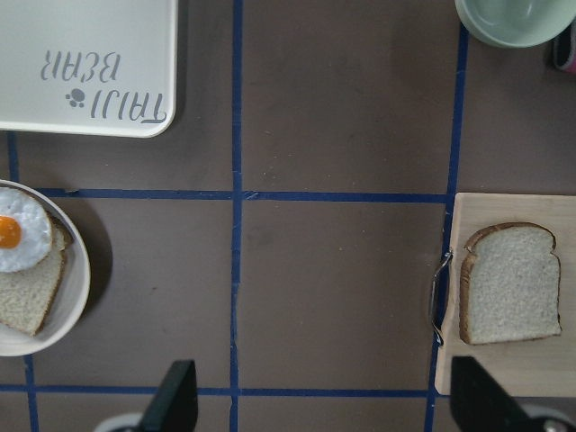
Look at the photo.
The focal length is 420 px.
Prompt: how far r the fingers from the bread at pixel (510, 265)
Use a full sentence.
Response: The gap between the jaw tips and the bread at pixel (510, 265) is about 36.6 centimetres.

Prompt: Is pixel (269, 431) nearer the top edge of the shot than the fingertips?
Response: No.

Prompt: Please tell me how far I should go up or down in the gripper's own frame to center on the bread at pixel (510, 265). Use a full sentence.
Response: For the arm to point straight at the bread at pixel (510, 265), its up/down shift in the gripper's own frame is 2.8 centimetres down.

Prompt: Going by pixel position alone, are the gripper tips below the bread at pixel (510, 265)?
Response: Yes.

